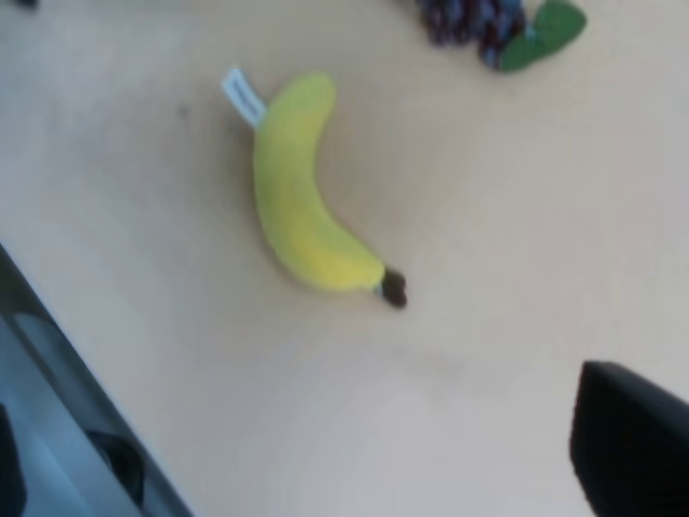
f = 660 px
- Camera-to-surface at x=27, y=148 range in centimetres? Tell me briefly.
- 51.2 centimetres or so.
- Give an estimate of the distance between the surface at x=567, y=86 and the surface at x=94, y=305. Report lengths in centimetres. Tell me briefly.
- About 40.3 centimetres, straight-line.
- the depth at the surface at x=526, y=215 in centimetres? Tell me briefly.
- About 50.6 centimetres from the camera.
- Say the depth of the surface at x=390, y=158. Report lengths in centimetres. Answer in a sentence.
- I'd estimate 51.6 centimetres.
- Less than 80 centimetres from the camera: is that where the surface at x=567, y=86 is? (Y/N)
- Y
